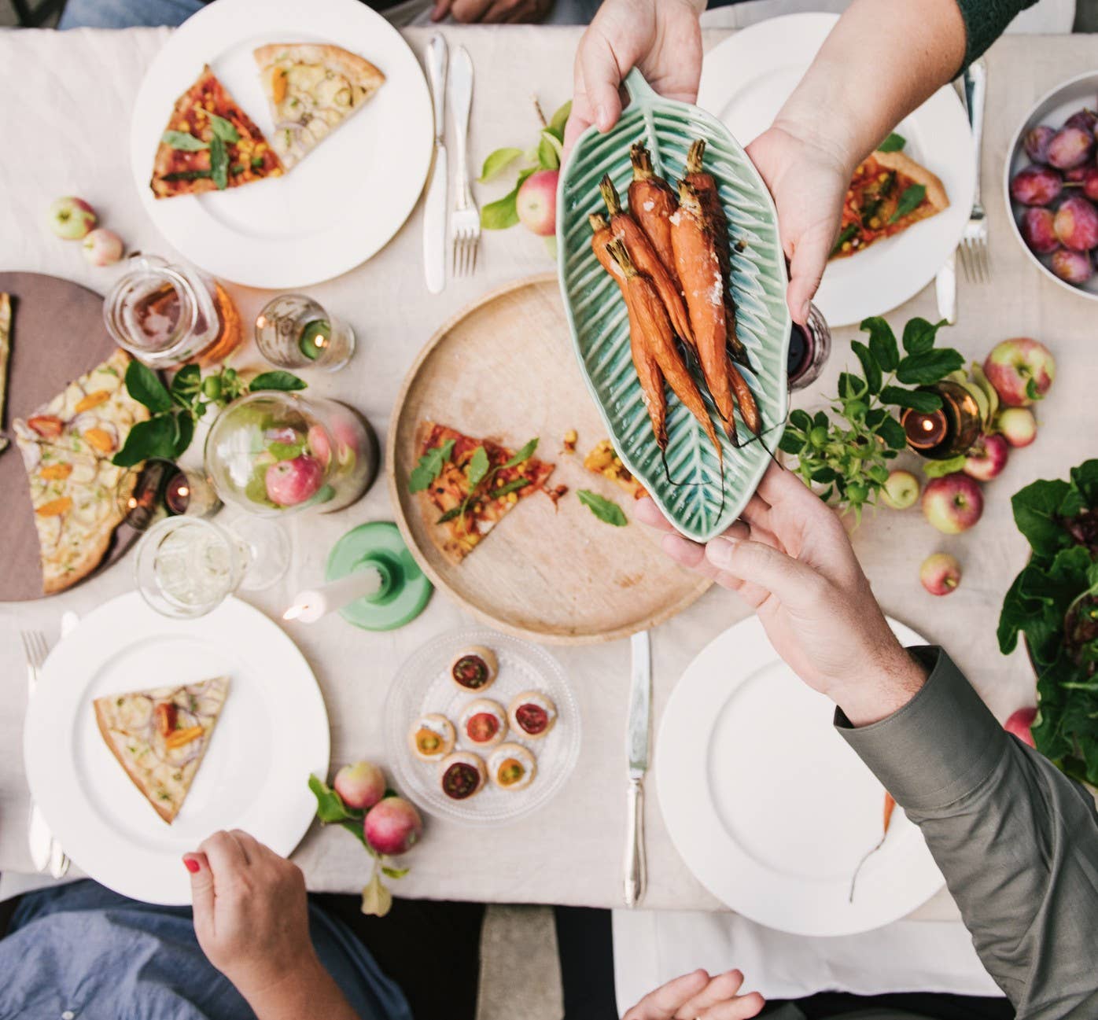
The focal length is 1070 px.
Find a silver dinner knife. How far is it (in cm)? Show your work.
Position in the image: (638, 764)
Edges: (631, 905), (642, 631)
Apparent size = sqrt((642 - 631)^2 + (905 - 631)^2) = 274 px
Real size: about 24.0 cm
Distance = focal length * real size / apparent size = 1070 * 24.0 / 274 = 93.7 cm
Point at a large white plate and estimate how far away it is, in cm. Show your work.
Position in the image: (781, 797)
Edges: (688, 665), (871, 927)
Apparent size = sqrt((871 - 688)^2 + (927 - 665)^2) = 320 px
Real size: about 27.5 cm
Distance = focal length * real size / apparent size = 1070 * 27.5 / 320 = 92.0 cm
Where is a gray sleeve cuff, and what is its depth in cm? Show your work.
Position in the image: (931, 740)
Edges: (881, 779), (979, 698)
Apparent size = sqrt((979 - 881)^2 + (779 - 698)^2) = 127 px
Real size: about 9.1 cm
Distance = focal length * real size / apparent size = 1070 * 9.1 / 127 = 76.7 cm
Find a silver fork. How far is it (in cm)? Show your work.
Position in the image: (36, 821)
Edges: (32, 631), (54, 876)
Apparent size = sqrt((54 - 32)^2 + (876 - 631)^2) = 246 px
Real size: about 22.4 cm
Distance = focal length * real size / apparent size = 1070 * 22.4 / 246 = 97.4 cm
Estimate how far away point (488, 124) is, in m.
0.975
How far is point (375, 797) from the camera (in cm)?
94.4
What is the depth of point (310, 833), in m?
0.965
